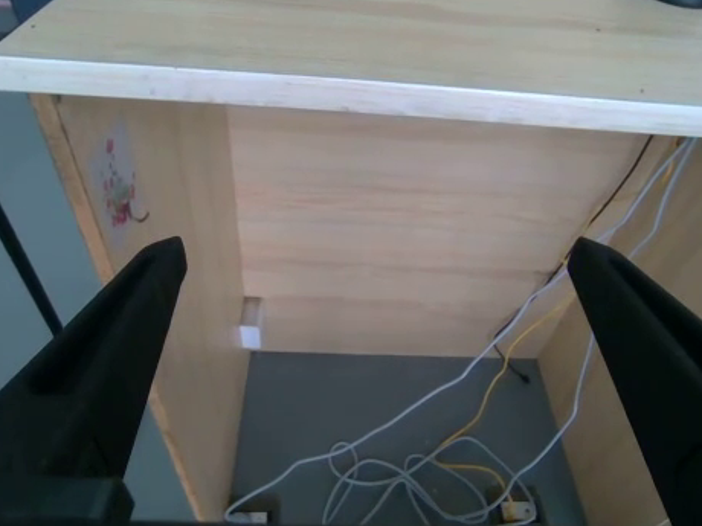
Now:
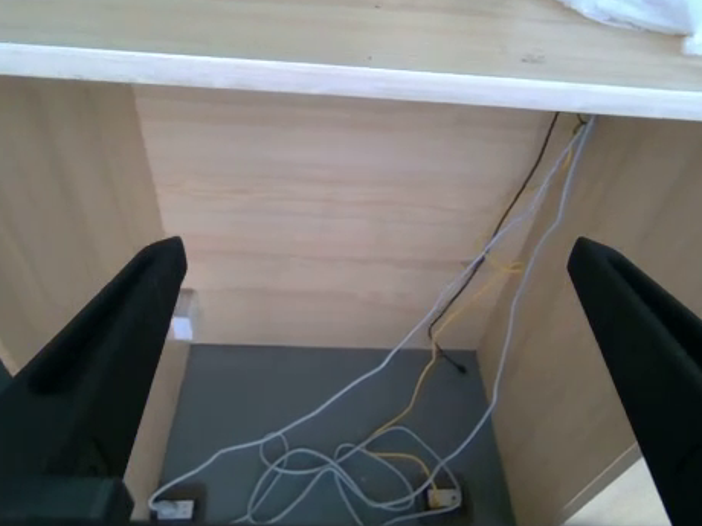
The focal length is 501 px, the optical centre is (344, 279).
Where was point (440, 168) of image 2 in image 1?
[529, 179]
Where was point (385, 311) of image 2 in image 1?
[451, 320]
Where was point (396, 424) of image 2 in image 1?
[463, 435]
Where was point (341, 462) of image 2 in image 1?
[412, 473]
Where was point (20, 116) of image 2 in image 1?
[165, 133]
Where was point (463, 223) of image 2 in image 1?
[543, 233]
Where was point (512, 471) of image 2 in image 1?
[586, 484]
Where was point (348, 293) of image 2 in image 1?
[417, 302]
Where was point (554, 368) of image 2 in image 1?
hidden
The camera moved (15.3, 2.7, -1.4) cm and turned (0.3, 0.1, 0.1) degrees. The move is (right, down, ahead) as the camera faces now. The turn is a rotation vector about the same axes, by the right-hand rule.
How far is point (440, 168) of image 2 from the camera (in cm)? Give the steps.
Match in image 1: (529, 179)
Lens distortion: small
Without the rotation = (529, 179) rotated by (-0.3, -0.1, -0.1) degrees = (528, 181)
Disparity in x = 528 - 440 = 88 px
Pixels from centre = 528 - 344 = 184 px
Depth = (focal length * move right - pixels from centre * move ahead) / disparity = (501 * 15.3 - 184 * (-1.4)) / 88 = (7665.3 - (-257.6)) / 88 = 7922.9 / 88 = 90.0 cm
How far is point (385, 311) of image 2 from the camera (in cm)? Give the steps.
Match in image 1: (451, 320)
Lens distortion: small
Without the rotation = (451, 320) rotated by (-0.3, -0.1, -0.1) degrees = (450, 322)
Disparity in x = 450 - 385 = 65 px
Pixels from centre = 450 - 344 = 106 px
Depth = (focal length * move right - pixels from centre * move ahead) / disparity = (501 * 15.3 - 106 * (-1.4)) / 65 = (7665.3 - (-148.4)) / 65 = 7813.7 / 65 = 120.2 cm
